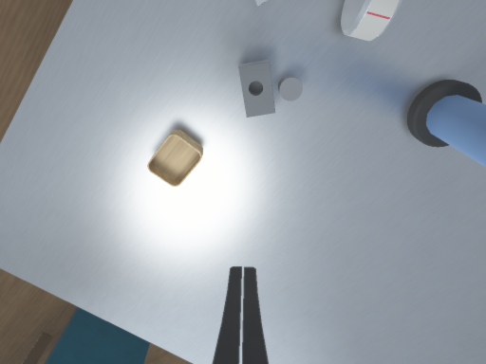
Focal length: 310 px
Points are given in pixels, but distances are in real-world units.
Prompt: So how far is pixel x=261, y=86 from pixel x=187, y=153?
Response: 145 millimeters

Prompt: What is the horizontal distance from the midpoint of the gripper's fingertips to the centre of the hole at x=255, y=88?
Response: 19 millimeters

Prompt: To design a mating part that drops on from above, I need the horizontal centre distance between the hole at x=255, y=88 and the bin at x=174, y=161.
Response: 155 millimeters

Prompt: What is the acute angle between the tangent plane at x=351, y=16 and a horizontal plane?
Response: 89°

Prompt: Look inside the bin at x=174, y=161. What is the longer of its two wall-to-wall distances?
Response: 68 millimeters

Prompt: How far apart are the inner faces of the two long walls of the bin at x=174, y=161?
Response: 52 millimeters

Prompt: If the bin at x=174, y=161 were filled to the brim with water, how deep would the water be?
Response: 21 millimeters

